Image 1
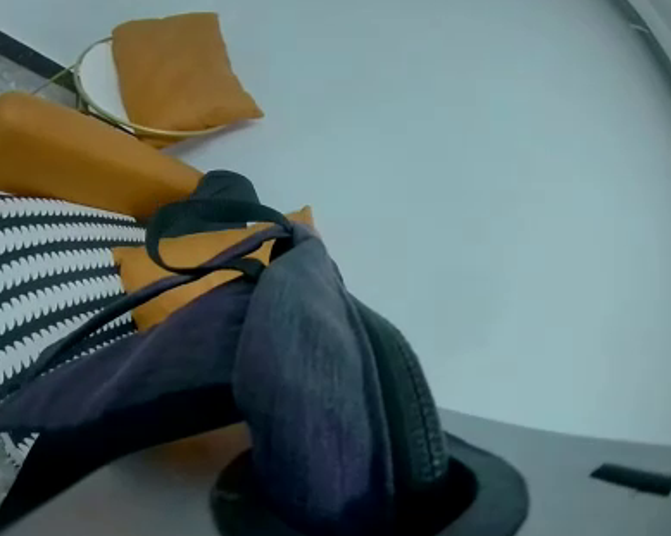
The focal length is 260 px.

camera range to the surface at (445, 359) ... 79.2 centimetres
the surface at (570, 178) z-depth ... 71.7 centimetres
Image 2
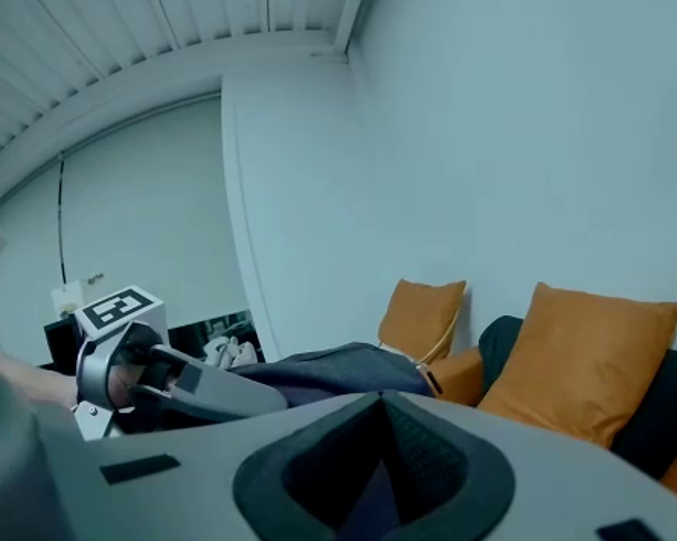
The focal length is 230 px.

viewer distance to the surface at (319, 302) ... 154.4 centimetres
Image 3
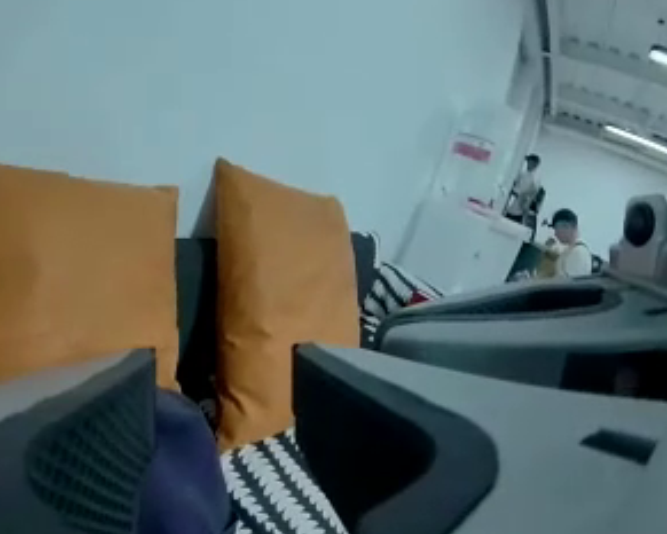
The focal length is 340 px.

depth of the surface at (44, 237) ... 28.9 centimetres
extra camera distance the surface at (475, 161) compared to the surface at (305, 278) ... 86.3 centimetres
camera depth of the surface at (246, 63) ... 58.6 centimetres
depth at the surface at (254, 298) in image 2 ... 151.9 centimetres
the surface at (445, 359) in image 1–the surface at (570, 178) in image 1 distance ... 80.9 centimetres
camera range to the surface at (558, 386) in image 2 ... 30.2 centimetres
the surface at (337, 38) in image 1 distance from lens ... 77.7 centimetres
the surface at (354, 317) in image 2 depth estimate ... 156.0 centimetres
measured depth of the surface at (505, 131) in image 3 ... 154.4 centimetres
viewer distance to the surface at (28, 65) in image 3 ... 28.5 centimetres
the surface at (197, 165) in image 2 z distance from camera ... 163.6 centimetres
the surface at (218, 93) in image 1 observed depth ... 69.3 centimetres
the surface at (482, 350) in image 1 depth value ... 77.8 centimetres
